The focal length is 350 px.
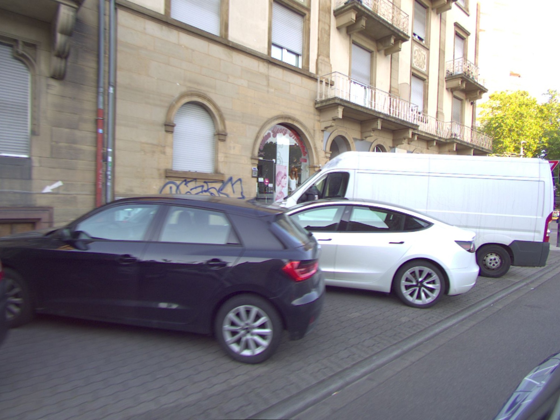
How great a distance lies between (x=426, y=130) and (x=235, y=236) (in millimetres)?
16456

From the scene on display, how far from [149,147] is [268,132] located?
4.26 m

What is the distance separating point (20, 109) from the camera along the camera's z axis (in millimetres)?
6692

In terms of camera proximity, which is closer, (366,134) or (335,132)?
(335,132)

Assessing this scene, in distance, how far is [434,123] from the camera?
1919 cm

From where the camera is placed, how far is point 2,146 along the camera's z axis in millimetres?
6522

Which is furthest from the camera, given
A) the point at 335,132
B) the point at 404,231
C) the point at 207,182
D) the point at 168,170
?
the point at 335,132

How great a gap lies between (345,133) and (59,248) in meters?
12.0

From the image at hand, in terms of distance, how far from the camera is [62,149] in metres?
7.05

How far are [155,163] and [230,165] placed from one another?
7.55 ft

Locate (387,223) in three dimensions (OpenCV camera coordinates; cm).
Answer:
(189, 22, 630)

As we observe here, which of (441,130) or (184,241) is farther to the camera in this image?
(441,130)

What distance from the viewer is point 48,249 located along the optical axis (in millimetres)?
3321

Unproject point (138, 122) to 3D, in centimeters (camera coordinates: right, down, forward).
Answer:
(-342, -203, 817)

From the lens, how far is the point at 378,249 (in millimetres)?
5102

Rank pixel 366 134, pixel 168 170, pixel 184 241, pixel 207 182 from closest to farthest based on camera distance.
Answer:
pixel 184 241 → pixel 168 170 → pixel 207 182 → pixel 366 134

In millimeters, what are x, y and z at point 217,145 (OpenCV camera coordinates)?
(-1801, -1789, 9828)

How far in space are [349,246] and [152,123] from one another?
5877mm

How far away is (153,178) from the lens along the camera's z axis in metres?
8.47

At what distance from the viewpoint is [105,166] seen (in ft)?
25.2

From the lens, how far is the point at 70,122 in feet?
23.4

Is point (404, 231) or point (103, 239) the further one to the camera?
point (404, 231)

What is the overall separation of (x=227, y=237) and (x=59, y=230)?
170 centimetres
